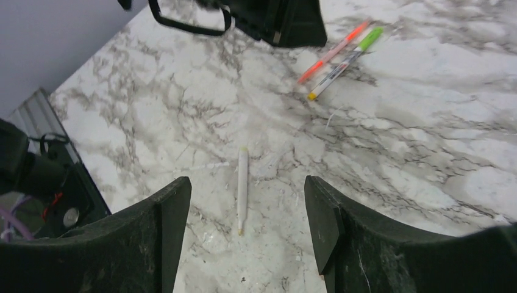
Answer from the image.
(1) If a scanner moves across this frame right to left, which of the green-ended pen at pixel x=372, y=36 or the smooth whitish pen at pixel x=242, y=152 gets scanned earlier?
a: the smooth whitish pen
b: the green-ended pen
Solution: b: the green-ended pen
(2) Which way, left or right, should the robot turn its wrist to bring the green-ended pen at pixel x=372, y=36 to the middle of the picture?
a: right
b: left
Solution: a: right
